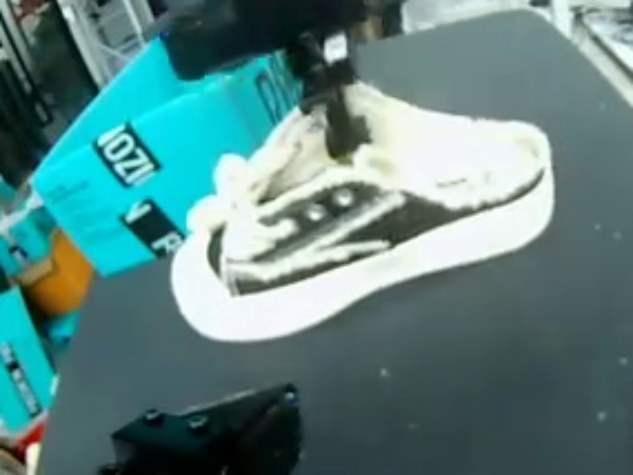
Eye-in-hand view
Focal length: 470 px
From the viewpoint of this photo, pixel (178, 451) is 8 centimetres away.
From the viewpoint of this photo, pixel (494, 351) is 29 centimetres away.
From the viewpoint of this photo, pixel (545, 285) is 30 centimetres away.
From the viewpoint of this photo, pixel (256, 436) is 9 centimetres away.
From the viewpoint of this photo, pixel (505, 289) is 32 centimetres away.
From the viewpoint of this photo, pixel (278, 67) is 51 centimetres away.
